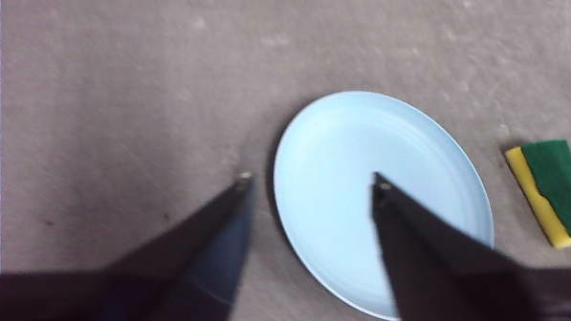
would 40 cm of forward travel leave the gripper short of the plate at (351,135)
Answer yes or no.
No.

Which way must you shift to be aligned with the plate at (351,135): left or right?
From what I can see, right.

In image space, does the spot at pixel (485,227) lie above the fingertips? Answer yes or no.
No.

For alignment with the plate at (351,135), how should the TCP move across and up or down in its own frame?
It's 3.6 cm to the right and 10.4 cm down in the gripper's frame.

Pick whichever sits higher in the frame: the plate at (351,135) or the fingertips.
The plate at (351,135) is higher in the frame.

